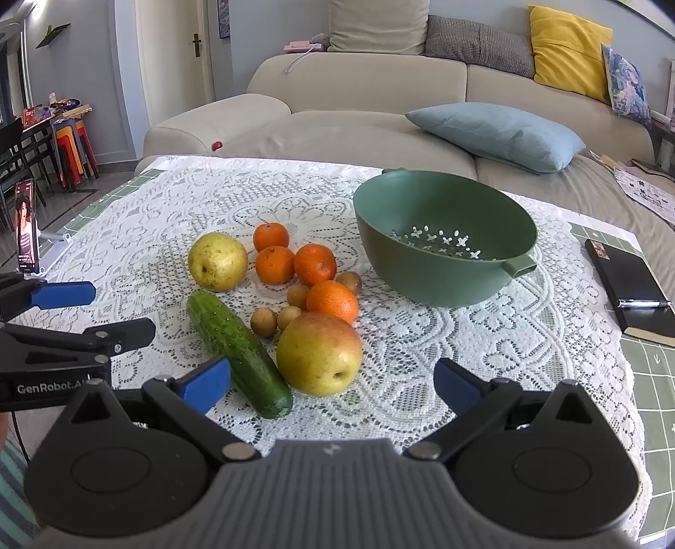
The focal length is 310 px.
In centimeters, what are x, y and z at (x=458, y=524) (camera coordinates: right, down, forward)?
(1.9, 3.6, 3.5)

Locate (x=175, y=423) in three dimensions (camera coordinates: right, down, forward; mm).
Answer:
(-38, 34, 65)

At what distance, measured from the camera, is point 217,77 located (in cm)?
240.9

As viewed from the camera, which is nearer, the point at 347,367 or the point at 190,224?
the point at 347,367

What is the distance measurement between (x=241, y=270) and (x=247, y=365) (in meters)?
0.13

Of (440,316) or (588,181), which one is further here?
(588,181)

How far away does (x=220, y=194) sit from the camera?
0.53 metres

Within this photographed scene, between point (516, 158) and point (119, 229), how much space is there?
2.811 ft

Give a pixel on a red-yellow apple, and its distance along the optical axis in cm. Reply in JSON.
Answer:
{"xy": [319, 354], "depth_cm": 20.4}

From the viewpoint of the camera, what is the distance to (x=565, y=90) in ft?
2.81

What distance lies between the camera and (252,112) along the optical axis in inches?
41.25

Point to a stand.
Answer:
[54, 254]

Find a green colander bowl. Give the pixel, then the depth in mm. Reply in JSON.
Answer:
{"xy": [443, 237], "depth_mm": 397}

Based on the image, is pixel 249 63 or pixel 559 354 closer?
pixel 559 354

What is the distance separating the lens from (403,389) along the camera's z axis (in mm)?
238

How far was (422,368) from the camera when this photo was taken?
25.3 centimetres

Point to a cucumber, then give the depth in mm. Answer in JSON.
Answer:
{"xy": [238, 353], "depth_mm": 223}

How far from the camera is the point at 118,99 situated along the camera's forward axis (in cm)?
167.3

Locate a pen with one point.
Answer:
[640, 304]

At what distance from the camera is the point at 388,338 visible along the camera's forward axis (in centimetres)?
27.8

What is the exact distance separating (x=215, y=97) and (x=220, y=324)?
10.411 ft

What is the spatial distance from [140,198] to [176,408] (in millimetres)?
638
